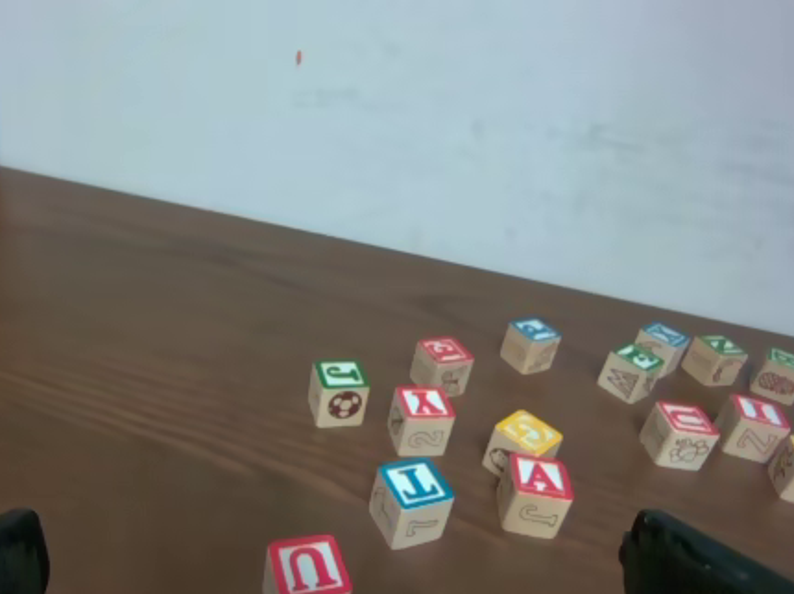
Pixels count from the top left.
Operator: width of the block at (410, 504) (centimetres)? Format: JSON
Robot: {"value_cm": 4.5}
Operator: Can you tell how far the block at (410, 504) is from the camera (centimetres)? Format: JSON
Robot: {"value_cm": 28.9}
